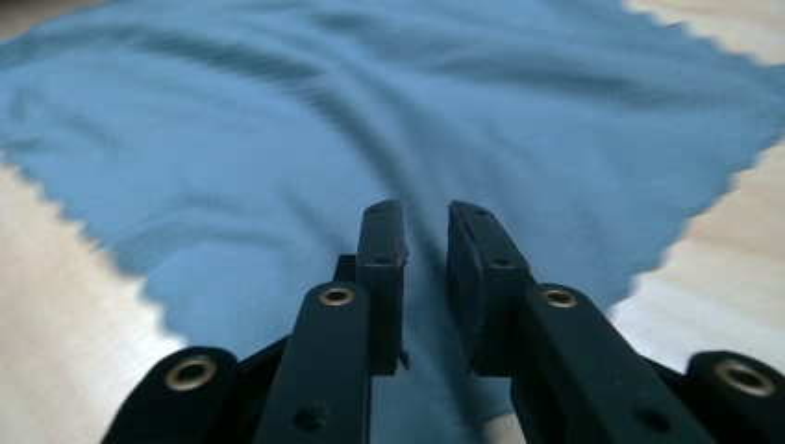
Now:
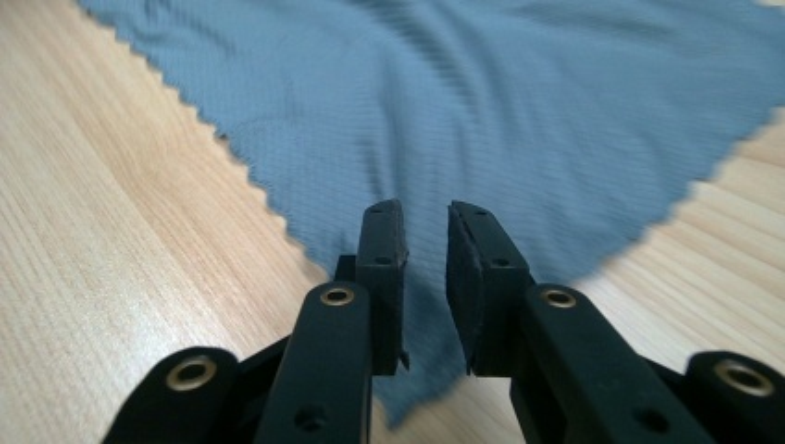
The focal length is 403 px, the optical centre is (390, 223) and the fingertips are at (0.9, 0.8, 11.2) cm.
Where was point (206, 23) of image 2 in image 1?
[88, 117]
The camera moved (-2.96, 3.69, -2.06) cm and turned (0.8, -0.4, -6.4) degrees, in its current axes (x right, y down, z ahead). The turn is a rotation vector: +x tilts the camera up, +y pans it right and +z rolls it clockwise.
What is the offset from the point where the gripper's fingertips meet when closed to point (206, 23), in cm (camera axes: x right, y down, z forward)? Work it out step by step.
In image 1: (88, 117)
Lens distortion: small
With the camera's turn undone = (88, 117) rotated by (-0.8, 0.4, 6.4) degrees = (107, 91)
Shift in x = 107 - 206 = -99 px
Pixels from centre = 107 - 390 = -283 px
Depth = (focal length * move right - pixels from centre * move ahead) / shift = (403 * (-2.96) - (-283) * (-2.06)) / (-99) = (-1192.88 - 582.98) / (-99) = -1775.86 / (-99) = 17.9 cm
Right of the camera: about -8.3 cm
Down from the camera: about -9.0 cm
From the fingertips = (right, down, depth) - fingertips = (-8.3, -9.0, 17.9) - (0.9, 0.8, 11.2) = (-9.2, -9.8, 6.7) cm
Between the fingers? no
